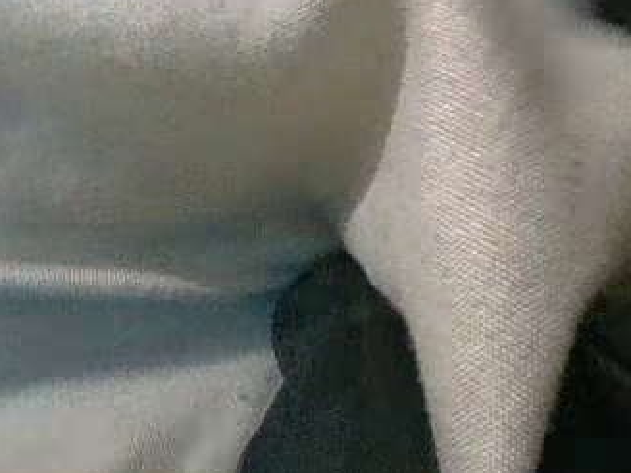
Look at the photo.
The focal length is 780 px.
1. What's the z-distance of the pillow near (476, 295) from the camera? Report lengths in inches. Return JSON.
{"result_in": 2}
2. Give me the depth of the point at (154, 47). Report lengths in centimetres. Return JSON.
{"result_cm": 7}
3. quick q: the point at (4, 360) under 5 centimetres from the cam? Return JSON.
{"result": false}
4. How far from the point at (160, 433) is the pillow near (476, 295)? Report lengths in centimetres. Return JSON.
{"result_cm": 4}
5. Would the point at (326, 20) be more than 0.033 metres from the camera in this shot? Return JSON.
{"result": true}
